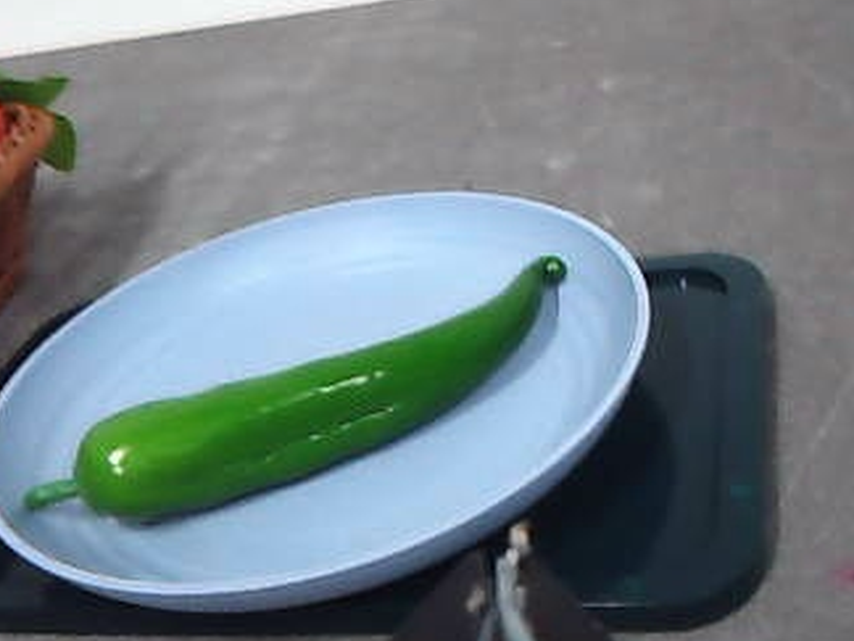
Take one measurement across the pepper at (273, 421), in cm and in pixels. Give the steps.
Actual size ≈ 15.0 cm
Edge pixels: (35, 508), (528, 329)
Size in pixels = sqrt((528 - 35)^2 + (508 - 329)^2) = 524 px
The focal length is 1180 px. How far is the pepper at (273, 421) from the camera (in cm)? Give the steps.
Depth = focal length * actual size / size in pixels = 1180 * 15.0 / 524 = 33.8 cm
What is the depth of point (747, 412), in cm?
33.0
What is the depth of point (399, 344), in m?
0.343
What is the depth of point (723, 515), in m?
0.297
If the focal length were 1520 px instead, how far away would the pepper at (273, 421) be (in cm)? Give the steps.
Depth = focal length * actual size / size in pixels = 1520 * 15.0 / 524 = 43.5 cm
